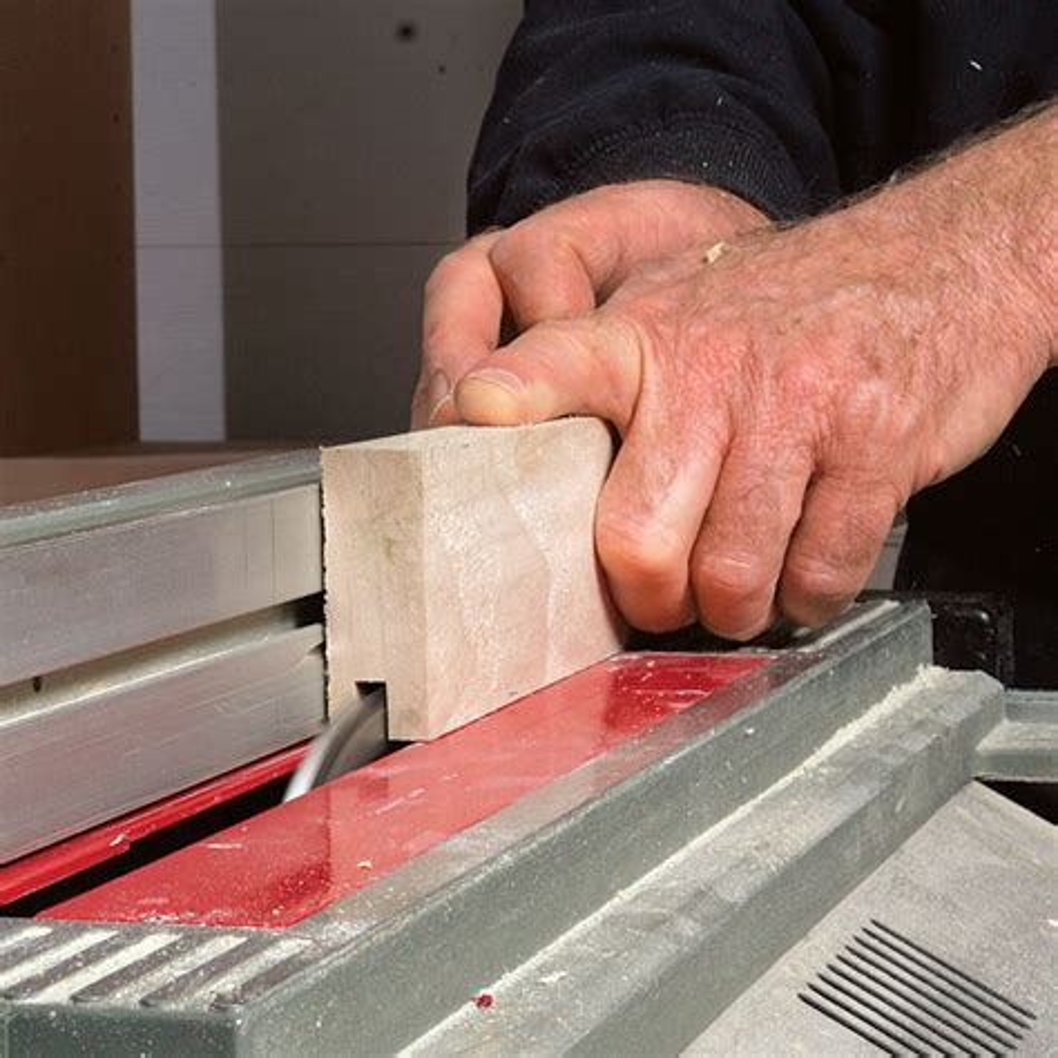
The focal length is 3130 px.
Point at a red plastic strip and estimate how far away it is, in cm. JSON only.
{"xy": [407, 802], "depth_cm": 83.4}
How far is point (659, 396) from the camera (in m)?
1.016
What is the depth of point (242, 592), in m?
0.894
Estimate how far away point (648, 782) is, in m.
0.845
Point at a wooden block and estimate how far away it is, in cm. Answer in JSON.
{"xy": [465, 568], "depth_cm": 92.0}
